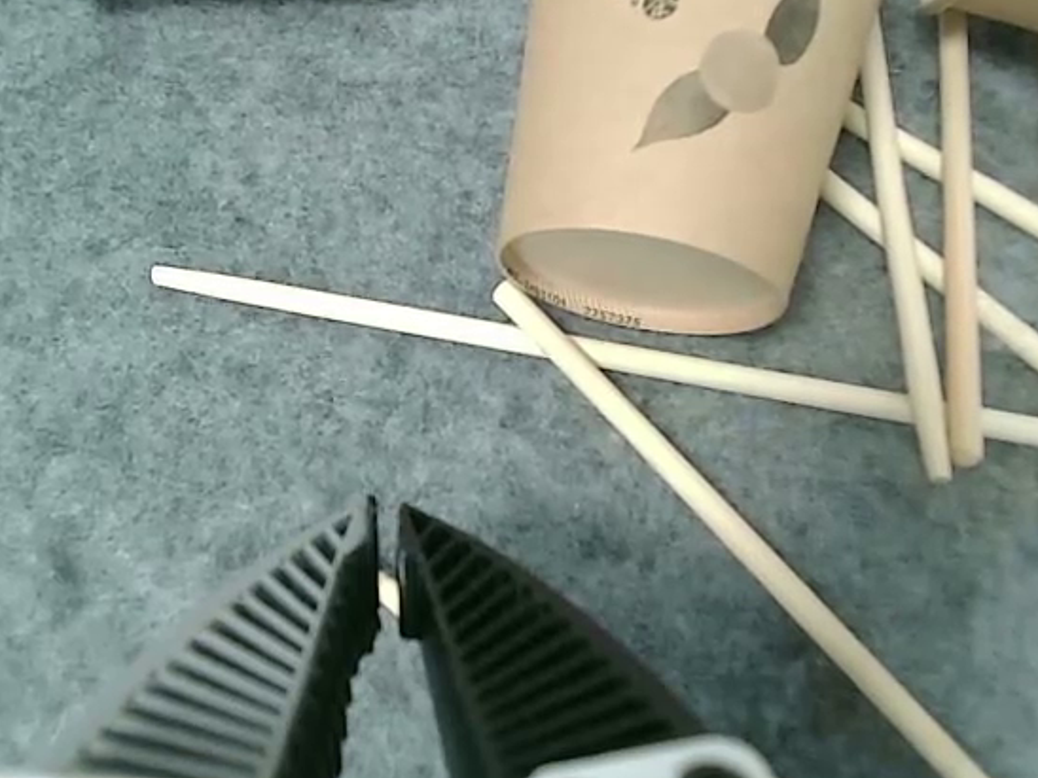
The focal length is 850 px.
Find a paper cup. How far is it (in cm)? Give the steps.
Pixel: (696, 139)
Endpoints: (520, 95), (835, 137)
Size in pixels = √((835 - 520)² + (137 - 95)²) = 318 px
Physical size ≈ 5.2 cm
Depth = focal length × physical size / size in pixels = 850 × 5.2 / 318 = 13.9 cm
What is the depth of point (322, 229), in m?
0.19
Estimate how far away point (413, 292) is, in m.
0.18
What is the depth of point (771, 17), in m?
0.13
